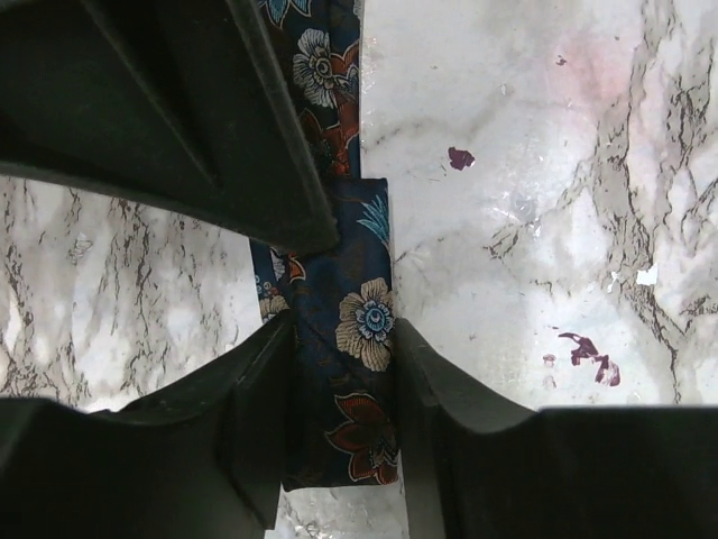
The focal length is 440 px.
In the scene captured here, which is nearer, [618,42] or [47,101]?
[47,101]

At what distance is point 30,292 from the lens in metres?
0.160

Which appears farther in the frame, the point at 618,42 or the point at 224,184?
the point at 618,42

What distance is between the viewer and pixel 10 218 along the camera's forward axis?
0.161 metres

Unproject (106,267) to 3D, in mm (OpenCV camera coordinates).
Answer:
(-93, -3, 159)

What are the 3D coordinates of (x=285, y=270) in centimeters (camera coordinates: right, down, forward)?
(-2.5, -0.2, 14.7)

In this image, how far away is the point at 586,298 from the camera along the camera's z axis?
5.96 inches

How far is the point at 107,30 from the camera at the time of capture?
0.254 ft

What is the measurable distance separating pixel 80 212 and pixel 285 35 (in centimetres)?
9.8

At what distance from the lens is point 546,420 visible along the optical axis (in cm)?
3.3

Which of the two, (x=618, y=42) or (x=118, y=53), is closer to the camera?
(x=118, y=53)

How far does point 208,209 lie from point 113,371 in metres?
0.087

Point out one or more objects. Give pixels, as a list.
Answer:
- tie [370,320]

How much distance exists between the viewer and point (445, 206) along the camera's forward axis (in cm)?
15.4

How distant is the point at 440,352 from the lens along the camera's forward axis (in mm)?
153

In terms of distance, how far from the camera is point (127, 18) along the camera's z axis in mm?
77

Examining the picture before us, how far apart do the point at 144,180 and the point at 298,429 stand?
84 millimetres

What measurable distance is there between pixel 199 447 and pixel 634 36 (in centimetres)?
18.6
